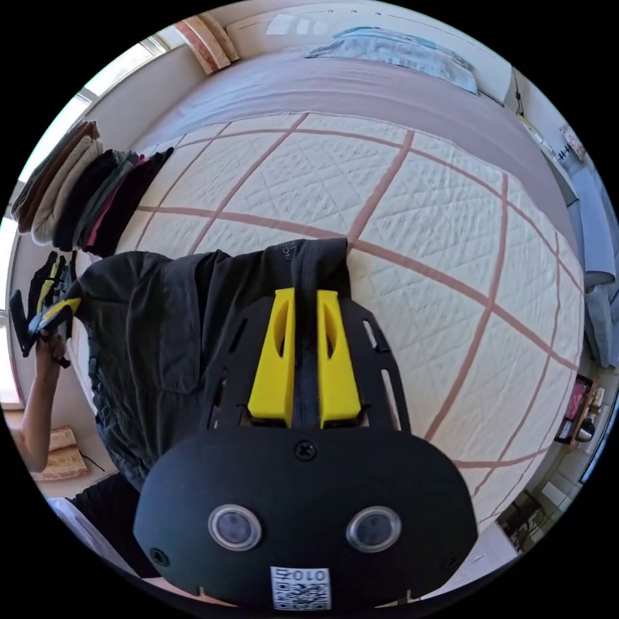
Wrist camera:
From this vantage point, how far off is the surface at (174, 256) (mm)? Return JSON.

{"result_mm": 236}

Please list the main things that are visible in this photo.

The photo shows a bed with a checked quilt, a dark garment, a stack of folded clothes, a pillow and a black gripper with yellow fingers.

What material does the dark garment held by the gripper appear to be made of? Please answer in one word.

Fabric

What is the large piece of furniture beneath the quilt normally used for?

Sleeping or resting.

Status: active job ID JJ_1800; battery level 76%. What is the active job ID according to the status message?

The active job ID is JJ_1800.

